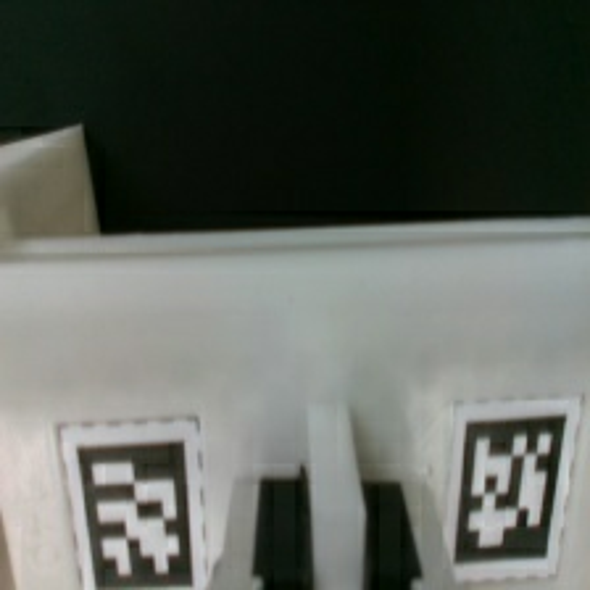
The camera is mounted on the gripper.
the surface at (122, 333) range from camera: 0.101 m
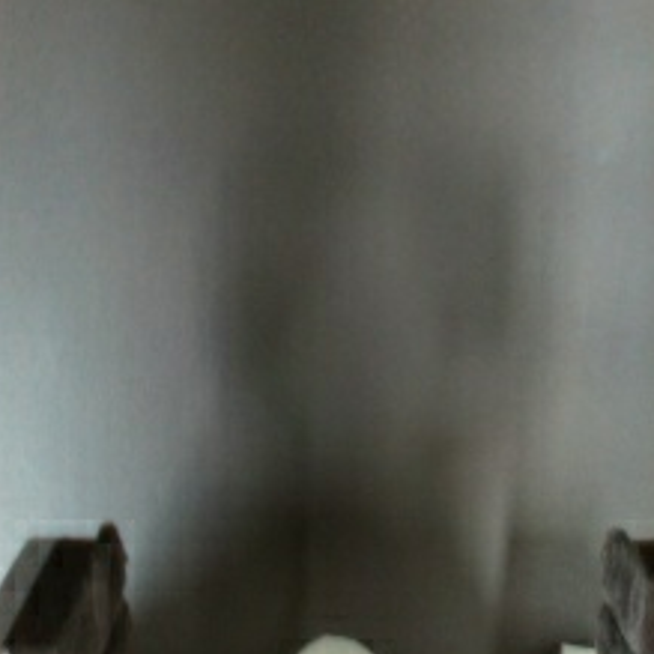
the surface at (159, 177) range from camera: 0.102 m
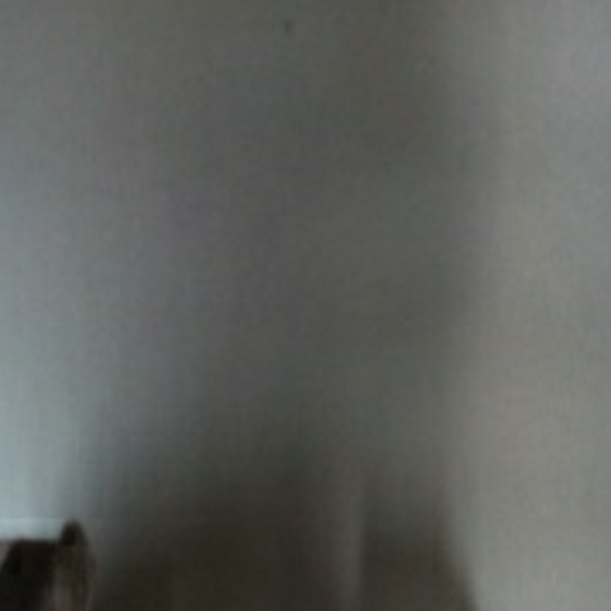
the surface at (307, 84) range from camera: 0.120 m
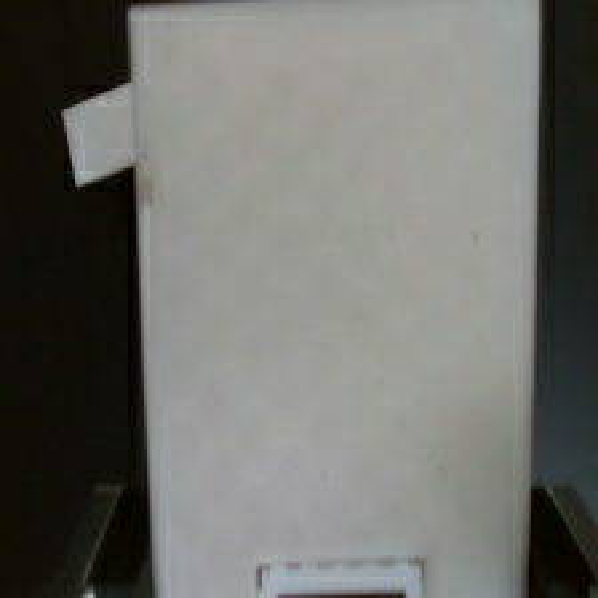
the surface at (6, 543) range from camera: 0.261 m
